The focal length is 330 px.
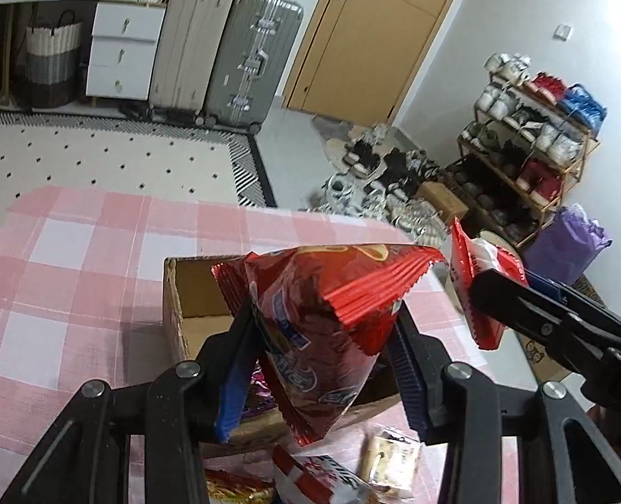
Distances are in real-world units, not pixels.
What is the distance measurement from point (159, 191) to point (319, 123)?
53.82 inches

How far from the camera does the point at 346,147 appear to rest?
1.972 m

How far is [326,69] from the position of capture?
203.3cm

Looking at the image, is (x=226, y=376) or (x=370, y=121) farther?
(x=370, y=121)

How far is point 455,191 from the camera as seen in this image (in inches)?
65.66

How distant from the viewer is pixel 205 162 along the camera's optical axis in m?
1.358

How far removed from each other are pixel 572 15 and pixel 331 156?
1.751m

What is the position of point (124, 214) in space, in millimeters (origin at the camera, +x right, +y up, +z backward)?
(-264, 48, -417)

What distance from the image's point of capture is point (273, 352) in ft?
0.336

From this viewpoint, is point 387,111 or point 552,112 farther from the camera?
point 387,111

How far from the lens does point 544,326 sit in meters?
0.110

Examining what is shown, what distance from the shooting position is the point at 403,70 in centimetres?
218.2

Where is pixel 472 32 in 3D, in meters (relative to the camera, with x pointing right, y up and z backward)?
(1.142, 1.525, -1.760)

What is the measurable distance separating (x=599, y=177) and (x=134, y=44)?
2.351m

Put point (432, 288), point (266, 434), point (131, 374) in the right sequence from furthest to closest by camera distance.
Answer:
point (432, 288), point (131, 374), point (266, 434)

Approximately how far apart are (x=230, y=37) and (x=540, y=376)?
205.9 centimetres

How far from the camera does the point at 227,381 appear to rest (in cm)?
8.2

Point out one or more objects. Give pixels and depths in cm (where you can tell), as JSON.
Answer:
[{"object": "pink checked worktop", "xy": [65, 260], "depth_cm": 32.7}, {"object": "open brown cardboard box", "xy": [188, 309]}, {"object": "crinkled red foil snack bag", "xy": [316, 313], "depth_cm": 8.3}]
